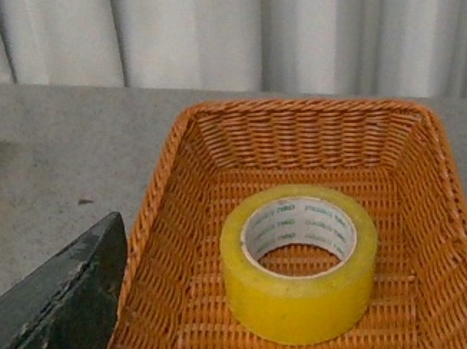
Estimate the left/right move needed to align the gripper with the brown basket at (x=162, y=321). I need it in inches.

Left 4.1 in.

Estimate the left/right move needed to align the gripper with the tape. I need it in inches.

Left 0.4 in.

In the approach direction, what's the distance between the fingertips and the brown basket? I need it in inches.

Around 7.3 in.

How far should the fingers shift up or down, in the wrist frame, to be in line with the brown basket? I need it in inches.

Down 10.1 in.

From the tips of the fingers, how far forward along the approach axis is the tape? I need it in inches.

Around 9.9 in.

